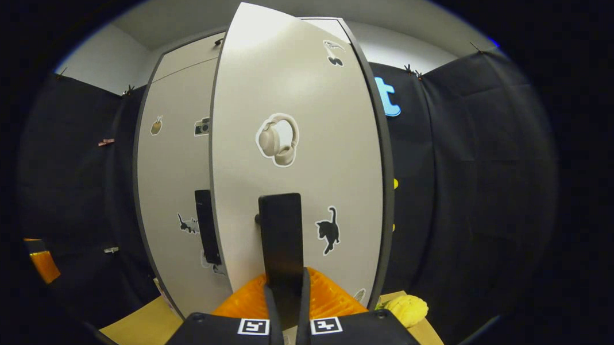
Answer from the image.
[request] I'm wondering how far the surface at (x=437, y=156) is from the surface at (x=271, y=223). In mm, please.
[reply] 977 mm.
[request] distance from camera to the surface at (x=420, y=89), in mm?
[reply] 880 mm.
[request] Nearer to camera: the surface at (x=342, y=52), or the surface at (x=271, y=223)?
[reply] The surface at (x=271, y=223).
[request] Which is closest to the camera between the surface at (x=377, y=177) and the surface at (x=387, y=64)?
[reply] The surface at (x=377, y=177).
[request] What's the 3D distance the surface at (x=387, y=64) to the surface at (x=342, y=52), in mm?
[reply] 1004 mm.
